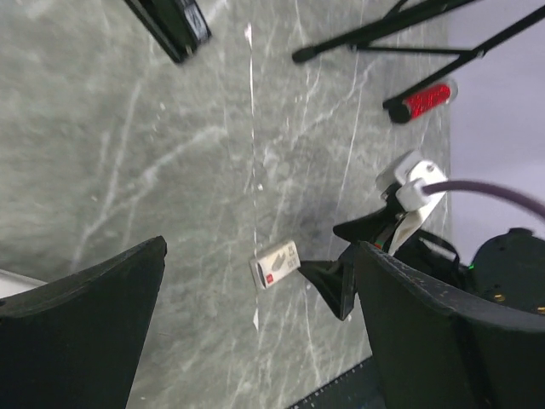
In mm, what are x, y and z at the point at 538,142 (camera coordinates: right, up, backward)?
(552, 132, -681)

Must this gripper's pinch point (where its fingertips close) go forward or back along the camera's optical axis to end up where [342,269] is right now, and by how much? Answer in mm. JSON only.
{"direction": "forward", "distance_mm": 141}

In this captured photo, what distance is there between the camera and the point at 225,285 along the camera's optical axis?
0.326 metres

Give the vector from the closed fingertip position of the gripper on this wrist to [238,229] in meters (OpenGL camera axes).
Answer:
(-0.028, -0.005, -0.188)

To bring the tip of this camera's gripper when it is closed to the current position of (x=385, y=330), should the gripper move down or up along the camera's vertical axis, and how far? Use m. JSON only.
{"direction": "down", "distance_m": 0.022}

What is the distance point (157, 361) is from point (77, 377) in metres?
0.217

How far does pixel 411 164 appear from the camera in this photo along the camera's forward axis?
0.260m

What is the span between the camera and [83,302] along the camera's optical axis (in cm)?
8.6

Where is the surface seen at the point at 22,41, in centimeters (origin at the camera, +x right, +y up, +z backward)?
(-16.3, 10.8, -21.6)

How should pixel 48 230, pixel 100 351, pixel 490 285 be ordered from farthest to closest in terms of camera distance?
pixel 48 230, pixel 490 285, pixel 100 351

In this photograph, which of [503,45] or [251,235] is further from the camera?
[503,45]

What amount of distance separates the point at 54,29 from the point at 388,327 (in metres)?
0.276

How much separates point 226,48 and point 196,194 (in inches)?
5.90

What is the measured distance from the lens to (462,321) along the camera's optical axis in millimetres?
64

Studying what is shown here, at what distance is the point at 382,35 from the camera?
0.352m

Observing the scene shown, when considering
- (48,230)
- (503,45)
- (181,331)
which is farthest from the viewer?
(503,45)

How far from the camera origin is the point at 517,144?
2.317 ft

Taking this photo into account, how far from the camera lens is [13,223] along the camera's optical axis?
21.2 centimetres

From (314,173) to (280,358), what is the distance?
223 millimetres

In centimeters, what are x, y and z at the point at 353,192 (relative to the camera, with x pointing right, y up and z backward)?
(11.9, 2.0, -48.2)

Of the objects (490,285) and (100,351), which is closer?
(100,351)

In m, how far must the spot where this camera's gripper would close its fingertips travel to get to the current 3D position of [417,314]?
0.079

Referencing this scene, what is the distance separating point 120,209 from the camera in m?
0.258

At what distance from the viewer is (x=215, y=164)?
0.319 meters

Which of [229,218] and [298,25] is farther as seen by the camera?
[298,25]

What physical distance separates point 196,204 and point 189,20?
15.1 cm

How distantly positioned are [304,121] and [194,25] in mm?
182
